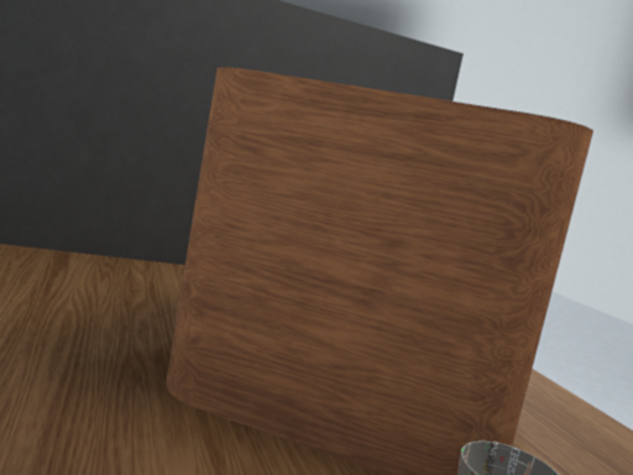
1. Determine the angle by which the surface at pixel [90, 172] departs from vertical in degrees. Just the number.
0
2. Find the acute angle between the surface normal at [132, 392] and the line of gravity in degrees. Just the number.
0
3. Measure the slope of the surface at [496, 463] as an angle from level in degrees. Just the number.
84
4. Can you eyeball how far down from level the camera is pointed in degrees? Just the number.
8
